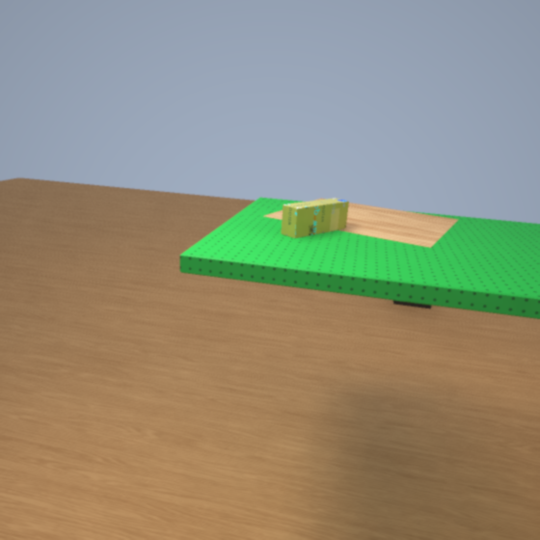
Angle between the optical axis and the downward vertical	71 deg
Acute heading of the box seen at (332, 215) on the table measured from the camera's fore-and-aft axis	47 deg
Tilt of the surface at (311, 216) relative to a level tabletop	90 deg
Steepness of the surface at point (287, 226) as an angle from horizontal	90 deg
